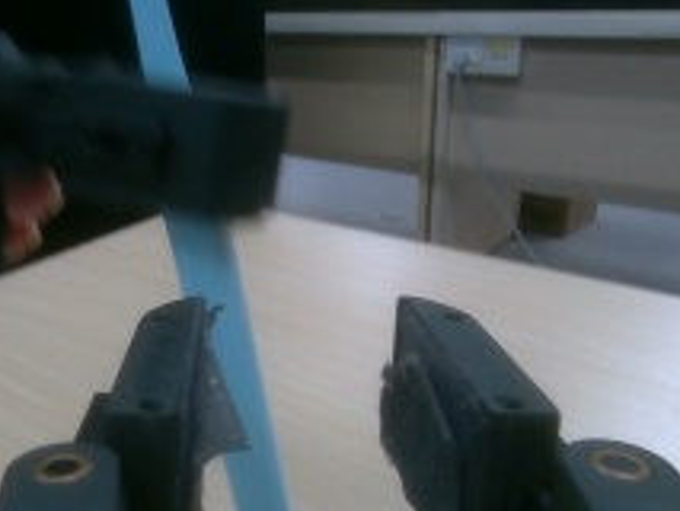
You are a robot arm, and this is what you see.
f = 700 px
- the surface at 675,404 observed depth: 0.38 meters
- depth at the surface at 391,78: 1.80 meters
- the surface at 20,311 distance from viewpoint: 0.49 meters
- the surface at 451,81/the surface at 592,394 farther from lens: The surface at 451,81
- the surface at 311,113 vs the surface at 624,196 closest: The surface at 624,196
